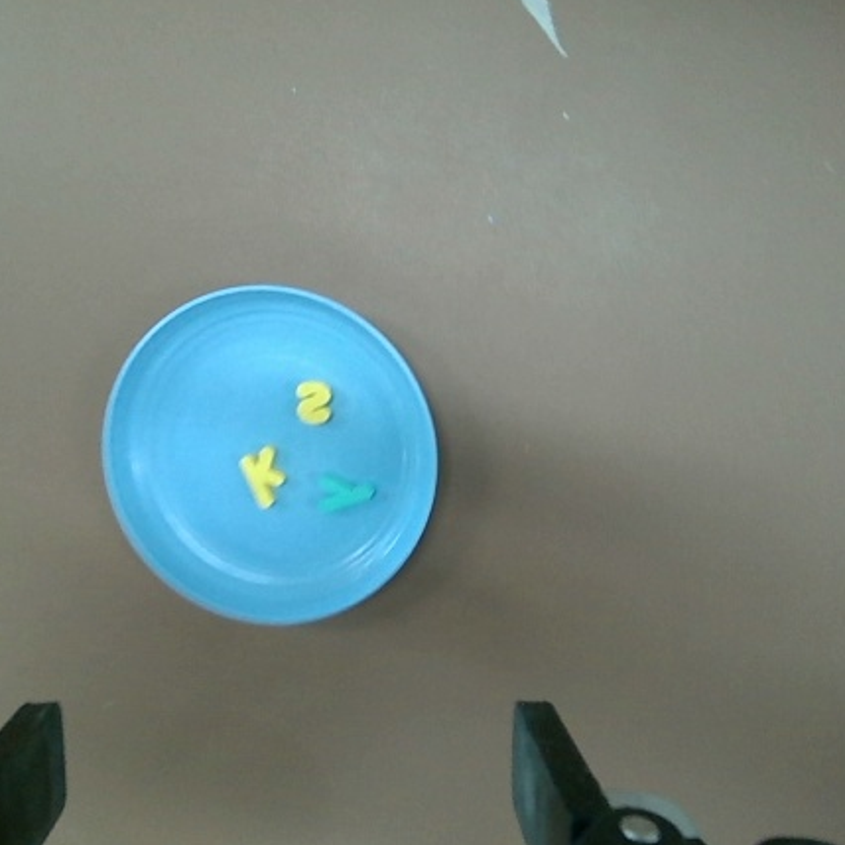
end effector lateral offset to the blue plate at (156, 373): left: 10 cm
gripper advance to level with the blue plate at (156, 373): 29 cm
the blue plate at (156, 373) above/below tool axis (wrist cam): up: 7 cm
